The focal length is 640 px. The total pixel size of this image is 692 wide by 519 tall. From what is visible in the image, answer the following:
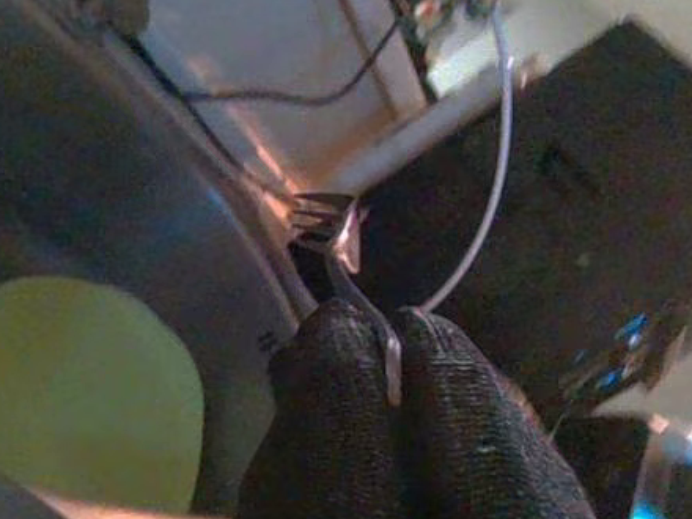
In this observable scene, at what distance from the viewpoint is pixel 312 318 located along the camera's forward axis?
89 mm

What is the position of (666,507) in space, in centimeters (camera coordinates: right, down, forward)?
(10.1, 7.8, 20.3)

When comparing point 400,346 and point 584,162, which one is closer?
point 400,346

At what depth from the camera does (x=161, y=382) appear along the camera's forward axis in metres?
0.503

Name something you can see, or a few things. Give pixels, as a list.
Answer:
- fork (346, 258)

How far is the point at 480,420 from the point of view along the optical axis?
6.7 centimetres

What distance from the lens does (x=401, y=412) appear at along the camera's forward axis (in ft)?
0.240

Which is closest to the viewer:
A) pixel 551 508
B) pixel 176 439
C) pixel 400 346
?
pixel 551 508

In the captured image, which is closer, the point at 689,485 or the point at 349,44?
the point at 689,485

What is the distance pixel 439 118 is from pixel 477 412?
0.587 meters

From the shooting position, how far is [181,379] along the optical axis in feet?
1.722

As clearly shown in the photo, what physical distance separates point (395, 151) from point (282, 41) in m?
0.153

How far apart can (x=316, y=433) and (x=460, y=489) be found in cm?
1.5

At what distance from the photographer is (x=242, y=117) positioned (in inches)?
26.07

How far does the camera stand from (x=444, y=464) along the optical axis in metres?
0.063

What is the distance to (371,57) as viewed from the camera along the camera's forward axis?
0.671 meters

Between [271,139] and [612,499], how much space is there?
564 millimetres

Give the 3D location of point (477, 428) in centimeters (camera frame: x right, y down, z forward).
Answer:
(1.4, 1.8, 6.7)
